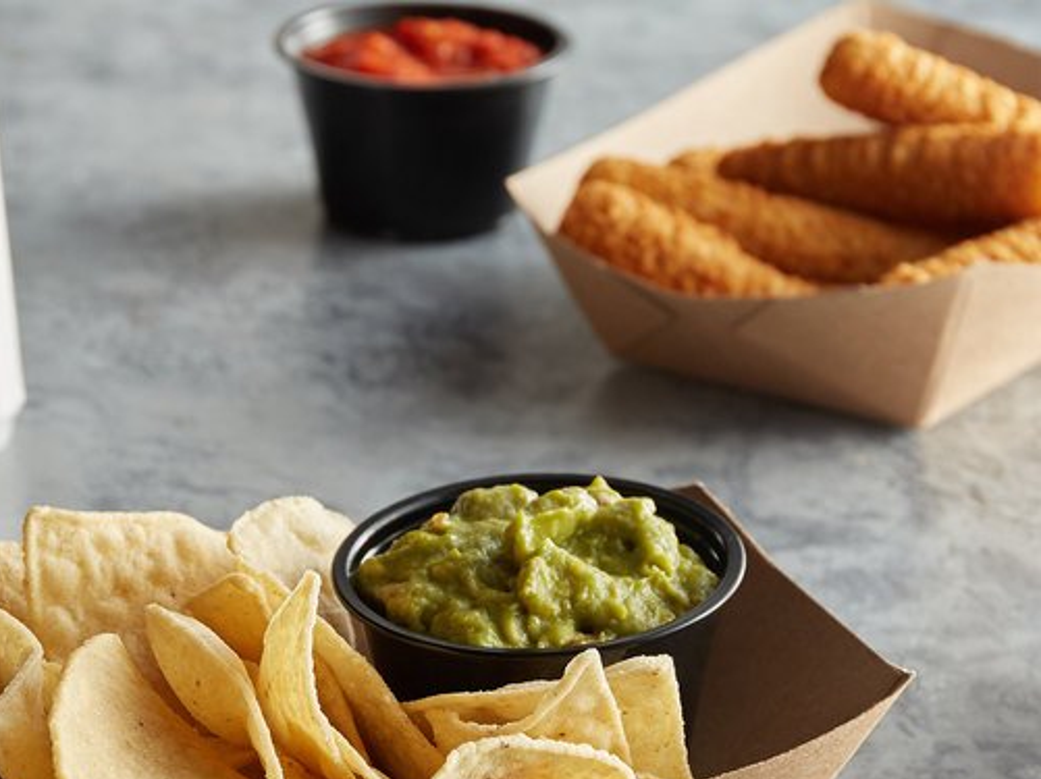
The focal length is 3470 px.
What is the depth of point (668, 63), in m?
1.08
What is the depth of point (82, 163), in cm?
98.3
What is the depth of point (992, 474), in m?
0.77
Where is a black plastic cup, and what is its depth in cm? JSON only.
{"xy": [535, 663], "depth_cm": 59.0}
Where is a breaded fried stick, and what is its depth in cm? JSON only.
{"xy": [778, 221], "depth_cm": 81.4}
